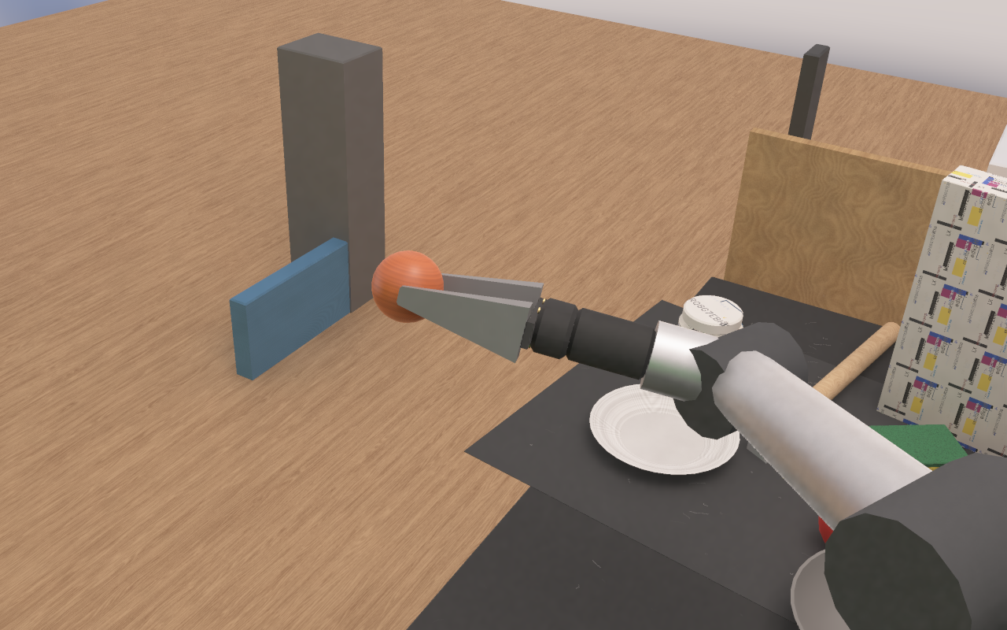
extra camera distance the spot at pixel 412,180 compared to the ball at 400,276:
3007mm
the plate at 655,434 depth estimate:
1145mm
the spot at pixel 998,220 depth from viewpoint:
1039mm
